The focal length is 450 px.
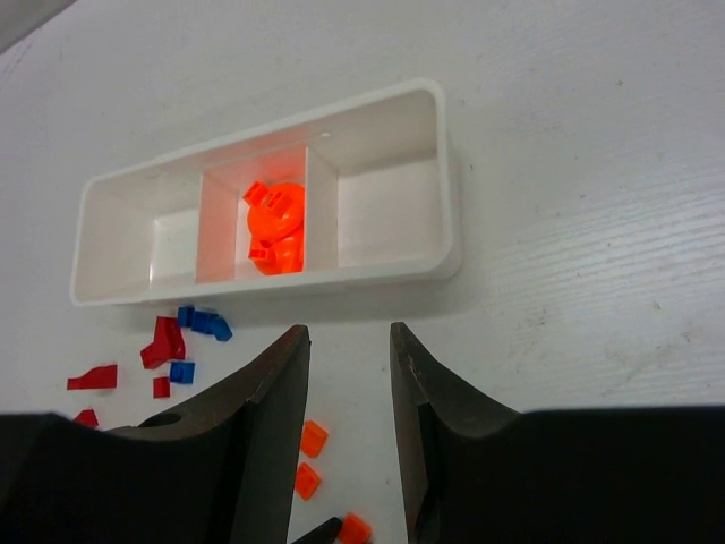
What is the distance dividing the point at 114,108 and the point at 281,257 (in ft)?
0.94

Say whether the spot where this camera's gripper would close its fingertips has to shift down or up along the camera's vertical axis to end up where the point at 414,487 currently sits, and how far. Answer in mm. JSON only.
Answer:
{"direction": "down", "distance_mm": 18}

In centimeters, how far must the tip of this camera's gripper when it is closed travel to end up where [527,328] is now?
12.7

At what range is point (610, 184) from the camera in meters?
0.23

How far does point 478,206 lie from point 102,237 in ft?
0.92

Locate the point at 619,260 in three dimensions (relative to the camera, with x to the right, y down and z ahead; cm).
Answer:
(12.7, -0.8, 22.3)

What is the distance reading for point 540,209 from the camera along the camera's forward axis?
244mm

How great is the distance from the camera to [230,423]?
70 mm

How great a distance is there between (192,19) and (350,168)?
256 mm

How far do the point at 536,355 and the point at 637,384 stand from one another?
0.05 metres

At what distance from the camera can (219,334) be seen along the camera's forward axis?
31.8 centimetres

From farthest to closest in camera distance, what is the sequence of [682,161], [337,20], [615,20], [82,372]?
[82,372], [337,20], [615,20], [682,161]

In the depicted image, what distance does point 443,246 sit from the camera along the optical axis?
0.655 ft

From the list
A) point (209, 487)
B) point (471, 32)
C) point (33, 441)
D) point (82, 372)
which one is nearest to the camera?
point (33, 441)

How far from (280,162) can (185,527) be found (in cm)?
26.1

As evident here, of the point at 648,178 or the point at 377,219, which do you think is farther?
the point at 377,219

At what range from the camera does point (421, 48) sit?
296mm

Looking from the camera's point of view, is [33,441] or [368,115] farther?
[368,115]

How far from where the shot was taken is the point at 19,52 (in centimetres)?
55.7

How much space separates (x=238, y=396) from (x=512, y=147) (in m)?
0.22

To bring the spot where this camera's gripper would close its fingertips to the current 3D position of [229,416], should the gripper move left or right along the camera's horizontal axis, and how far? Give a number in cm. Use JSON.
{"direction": "left", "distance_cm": 1.7}

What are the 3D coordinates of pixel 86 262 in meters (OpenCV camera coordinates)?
(-0.206, -0.010, 0.329)

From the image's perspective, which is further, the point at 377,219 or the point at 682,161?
the point at 377,219

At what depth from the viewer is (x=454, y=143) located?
10.75 inches

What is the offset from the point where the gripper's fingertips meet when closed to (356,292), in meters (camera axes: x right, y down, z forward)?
(0.000, -0.008, 0.136)

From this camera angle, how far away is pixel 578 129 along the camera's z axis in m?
0.24

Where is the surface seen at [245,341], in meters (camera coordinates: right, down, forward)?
(-0.085, 0.047, 0.318)
